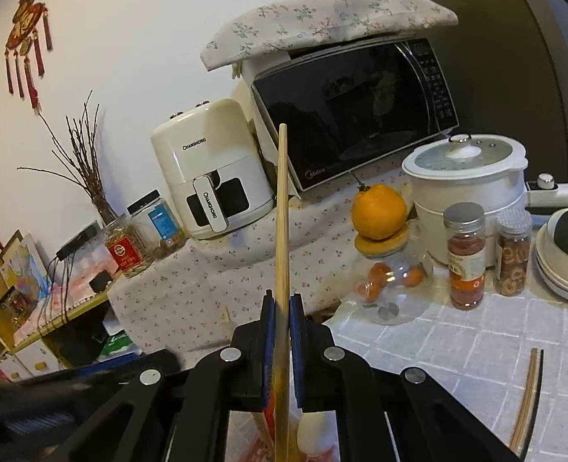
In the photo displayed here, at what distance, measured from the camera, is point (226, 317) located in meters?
0.605

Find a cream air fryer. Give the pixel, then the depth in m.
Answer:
[211, 169], 0.523 m

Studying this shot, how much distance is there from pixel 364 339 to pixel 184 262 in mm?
425

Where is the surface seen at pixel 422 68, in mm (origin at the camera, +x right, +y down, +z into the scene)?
(311, -372, 440)

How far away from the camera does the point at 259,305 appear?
23.89 inches

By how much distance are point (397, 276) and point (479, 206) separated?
0.162 m

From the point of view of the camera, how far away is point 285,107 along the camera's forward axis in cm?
45.0

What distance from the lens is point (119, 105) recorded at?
0.664 meters

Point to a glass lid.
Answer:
(496, 151)

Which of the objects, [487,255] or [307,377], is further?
[487,255]

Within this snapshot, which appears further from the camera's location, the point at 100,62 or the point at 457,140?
the point at 100,62

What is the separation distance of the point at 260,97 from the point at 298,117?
0.269 feet

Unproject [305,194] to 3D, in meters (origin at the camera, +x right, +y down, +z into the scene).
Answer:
(0.045, -0.077, 0.540)

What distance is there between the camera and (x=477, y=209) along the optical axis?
0.258 meters

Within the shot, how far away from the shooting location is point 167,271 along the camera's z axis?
1.871ft

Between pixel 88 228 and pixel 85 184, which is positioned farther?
pixel 88 228

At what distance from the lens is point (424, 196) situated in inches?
14.22

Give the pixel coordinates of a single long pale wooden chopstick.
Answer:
(282,223)

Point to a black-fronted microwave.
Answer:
(354, 109)

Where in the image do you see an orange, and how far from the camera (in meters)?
[379,211], 0.314 meters

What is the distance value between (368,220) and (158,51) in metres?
0.834

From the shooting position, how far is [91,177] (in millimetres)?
659
